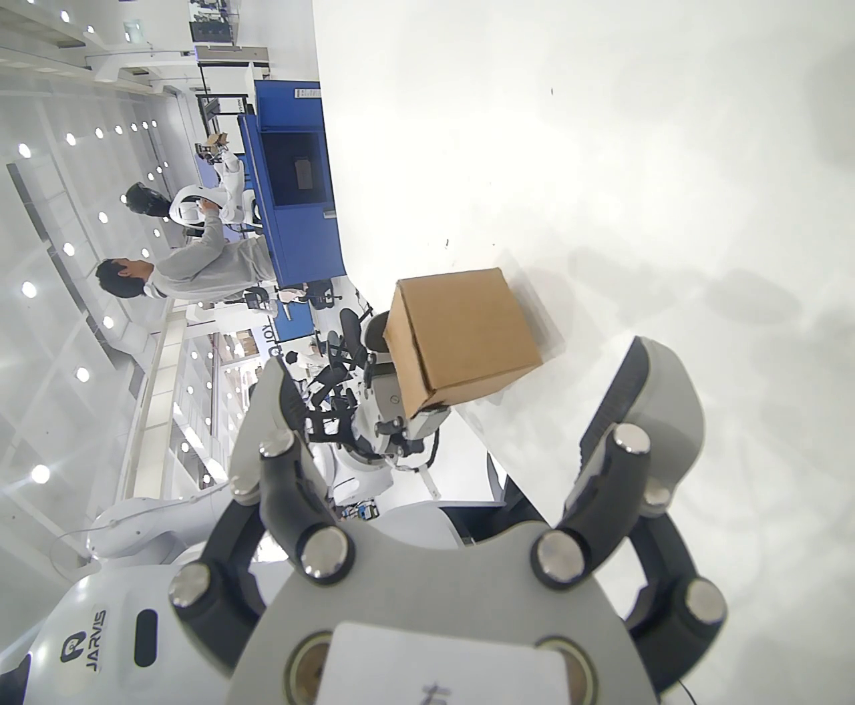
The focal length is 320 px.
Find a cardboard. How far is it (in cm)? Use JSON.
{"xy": [458, 336], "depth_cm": 21.6}
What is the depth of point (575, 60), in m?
0.172
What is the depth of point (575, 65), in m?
0.173
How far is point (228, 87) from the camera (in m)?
3.882
